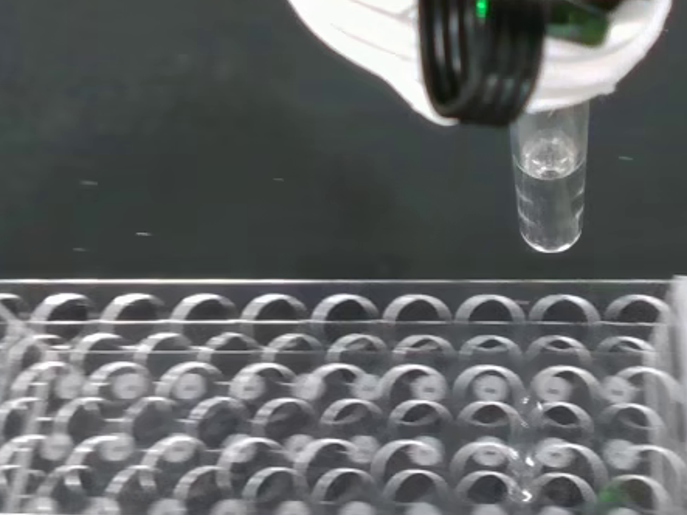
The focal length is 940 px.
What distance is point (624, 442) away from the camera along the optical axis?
343mm

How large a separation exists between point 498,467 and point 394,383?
0.050 metres

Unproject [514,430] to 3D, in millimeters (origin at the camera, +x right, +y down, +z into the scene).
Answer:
(63, 64, 349)

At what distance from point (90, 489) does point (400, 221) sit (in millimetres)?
160

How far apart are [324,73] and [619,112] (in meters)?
0.136

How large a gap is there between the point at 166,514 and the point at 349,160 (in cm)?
16.5

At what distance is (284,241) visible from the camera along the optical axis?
40.4 centimetres

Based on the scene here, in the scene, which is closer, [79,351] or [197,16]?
[79,351]

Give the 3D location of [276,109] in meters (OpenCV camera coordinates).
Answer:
(-0.031, -0.068, 0.436)

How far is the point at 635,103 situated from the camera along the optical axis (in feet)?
1.355

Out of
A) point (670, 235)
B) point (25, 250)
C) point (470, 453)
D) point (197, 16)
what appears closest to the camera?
point (470, 453)

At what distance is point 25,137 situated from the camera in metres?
0.446

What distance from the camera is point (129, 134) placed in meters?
0.439

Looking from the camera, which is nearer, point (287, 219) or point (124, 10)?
point (287, 219)

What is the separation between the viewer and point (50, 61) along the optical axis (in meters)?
0.465

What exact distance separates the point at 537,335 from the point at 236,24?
216 millimetres

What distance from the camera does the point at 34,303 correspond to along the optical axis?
38.1 centimetres

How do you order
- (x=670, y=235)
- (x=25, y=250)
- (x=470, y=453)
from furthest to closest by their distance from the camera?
(x=25, y=250) → (x=670, y=235) → (x=470, y=453)

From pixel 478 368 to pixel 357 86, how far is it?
0.150 metres

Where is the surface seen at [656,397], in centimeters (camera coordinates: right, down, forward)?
(11.0, 5.0, 33.1)

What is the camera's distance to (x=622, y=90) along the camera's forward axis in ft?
1.367

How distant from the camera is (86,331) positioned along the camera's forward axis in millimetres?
386

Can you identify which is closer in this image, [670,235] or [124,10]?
[670,235]
